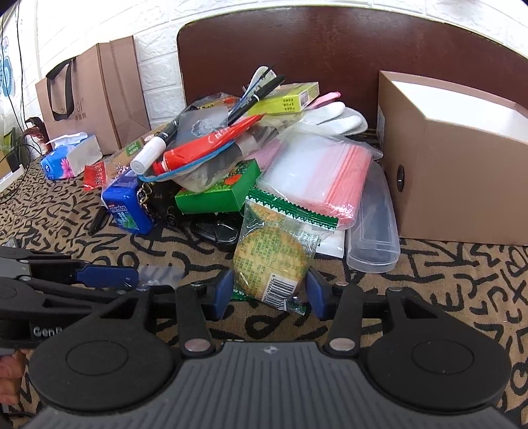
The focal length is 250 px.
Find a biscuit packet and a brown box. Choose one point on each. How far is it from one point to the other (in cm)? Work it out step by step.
Biscuit packet: pixel (281, 236), depth ≈ 13.6 cm
Brown box: pixel (457, 140), depth ≈ 13.7 cm
Offset across the image ≈ 14.7 cm
Depth offset = 13.7 − 13.6 = 0.1 cm
Total distance = √(offset across the image² + depth offset²) = √(14.7² + 0.1²) = 14.7 cm
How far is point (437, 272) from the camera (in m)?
0.171
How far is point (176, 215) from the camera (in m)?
0.237
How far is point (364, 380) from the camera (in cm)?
4.3
